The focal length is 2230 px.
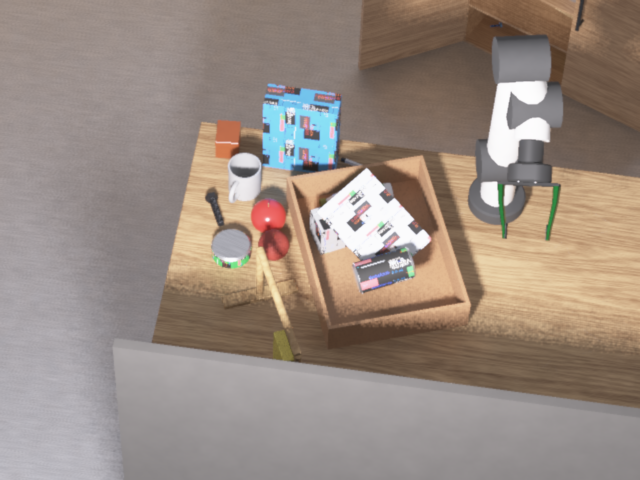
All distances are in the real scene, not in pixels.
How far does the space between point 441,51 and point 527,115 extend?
5.893ft

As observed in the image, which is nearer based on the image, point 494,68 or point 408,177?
point 494,68

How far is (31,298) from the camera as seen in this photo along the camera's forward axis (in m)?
5.69

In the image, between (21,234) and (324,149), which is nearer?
(324,149)

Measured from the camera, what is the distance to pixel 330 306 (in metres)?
4.67

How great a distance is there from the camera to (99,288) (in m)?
5.71

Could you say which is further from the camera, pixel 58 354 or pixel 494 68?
pixel 58 354

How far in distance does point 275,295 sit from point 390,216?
35.0 cm

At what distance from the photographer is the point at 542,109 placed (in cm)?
444.5

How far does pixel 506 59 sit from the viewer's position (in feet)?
14.32

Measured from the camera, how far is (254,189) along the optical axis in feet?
15.78

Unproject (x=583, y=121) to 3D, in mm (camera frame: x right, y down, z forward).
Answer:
(718, -323, 6082)

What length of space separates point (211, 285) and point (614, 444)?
3.219 feet

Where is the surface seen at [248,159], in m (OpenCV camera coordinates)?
(-0.154, -0.174, 4.821)

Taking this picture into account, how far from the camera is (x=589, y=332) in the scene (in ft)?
15.25

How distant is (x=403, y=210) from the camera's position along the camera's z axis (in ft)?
15.34

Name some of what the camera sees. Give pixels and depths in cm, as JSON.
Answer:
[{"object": "book", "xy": [372, 219], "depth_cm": 467.8}]

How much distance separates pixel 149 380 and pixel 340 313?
1.900 feet
